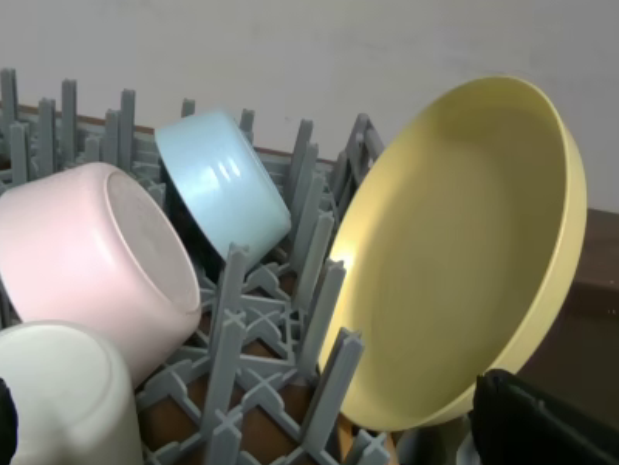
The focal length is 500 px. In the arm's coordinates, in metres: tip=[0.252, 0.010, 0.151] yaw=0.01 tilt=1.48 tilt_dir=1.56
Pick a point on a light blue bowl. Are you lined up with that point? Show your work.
Light blue bowl: at (226, 189)
Spot straight below the gripper: below the picture
Error right in the picture: about 0.005 m
Error up in the picture: about 0.208 m
Picture right, in the arm's axes = (cos(yaw), sin(yaw)) = (cos(0.01), sin(0.01)) = (1.000, 0.010)
Picture up, in the arm's axes = (-sin(yaw), cos(yaw)) = (-0.010, 1.000)
Move = error right * picture right + error up * picture up = 0.005 * (1.000, 0.010) + 0.208 * (-0.010, 1.000) = (0.003, 0.208) m
Goal = tip + move = (0.252, 0.010) + (0.003, 0.208) = (0.255, 0.218) m
Distance to move = sqrt(0.003^2 + 0.208^2) = 0.208 m
Lined up (within 0.02 m)? 0.208 >= 0.02, so no
